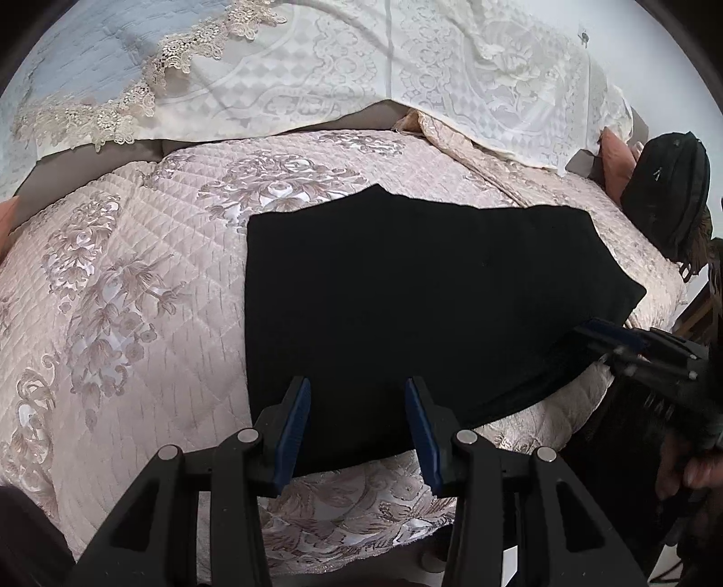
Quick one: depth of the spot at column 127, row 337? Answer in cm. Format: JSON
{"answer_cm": 14.9}
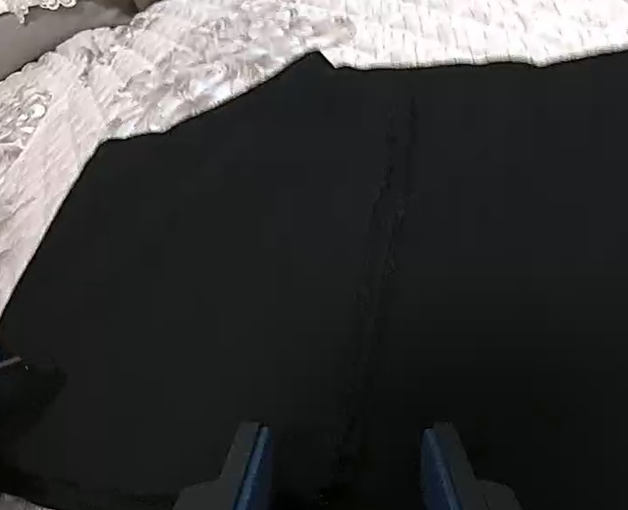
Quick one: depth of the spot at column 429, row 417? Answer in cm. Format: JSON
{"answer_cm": 13.5}
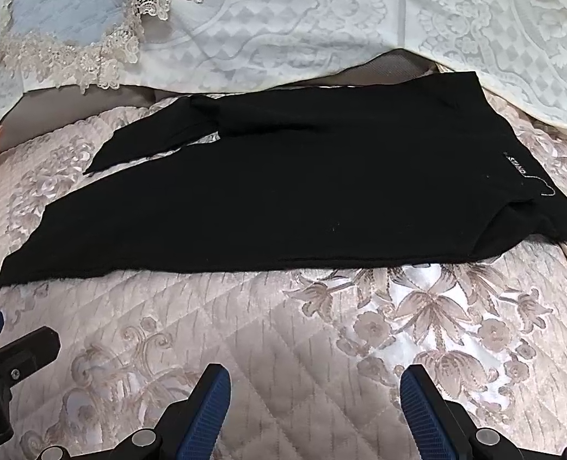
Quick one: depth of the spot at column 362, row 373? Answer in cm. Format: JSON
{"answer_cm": 16.6}
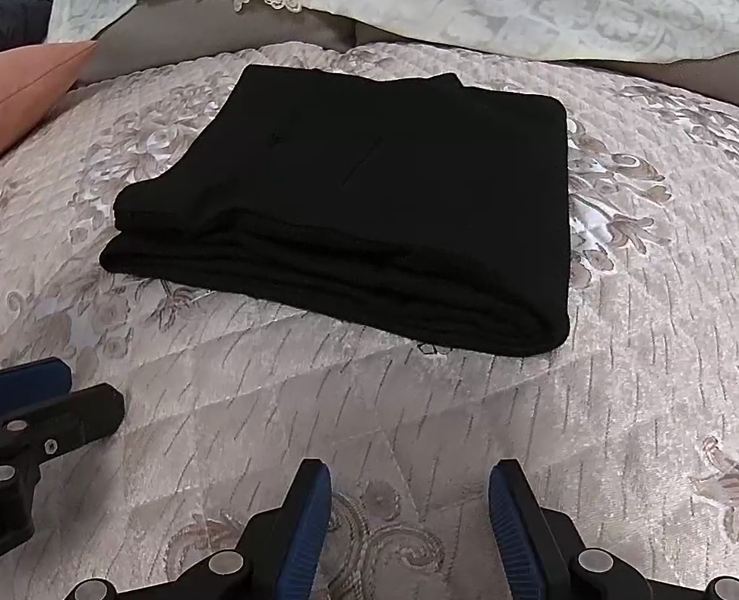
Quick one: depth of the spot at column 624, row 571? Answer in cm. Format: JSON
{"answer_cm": 6.3}
